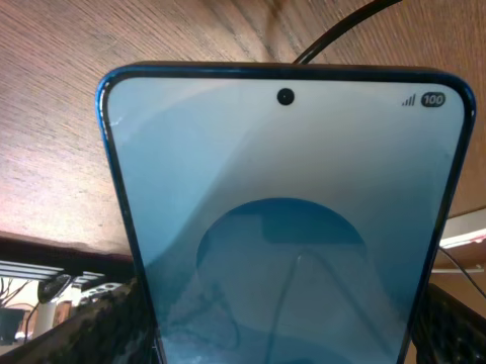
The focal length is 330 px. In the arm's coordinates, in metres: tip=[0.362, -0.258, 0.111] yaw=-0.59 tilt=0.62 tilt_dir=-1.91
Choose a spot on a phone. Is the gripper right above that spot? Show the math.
Phone: pixel (286, 163)
Going straight down, the gripper lands at: (287, 298)
Offset right in the image ≈ 0.004 m
Offset up in the image ≈ 0.037 m
Image right, in the arm's axes = (cos(yaw), sin(yaw)) = (cos(-0.59), sin(-0.59)) = (0.831, -0.556)
Image up, in the arm's axes = (-sin(yaw), cos(yaw)) = (0.556, 0.831)
Move = offset right × image right + offset up × image up = 0.004 × (0.831, -0.556) + 0.037 × (0.556, 0.831) = (0.024, 0.029) m
New position = tip + move = (0.362, -0.258) + (0.024, 0.029) = (0.386, -0.229) m
Distance to move = √(0.024² + 0.029²) = 0.038 m
Lined up (within 0.02 m)? 0.038 ≥ 0.02, so no
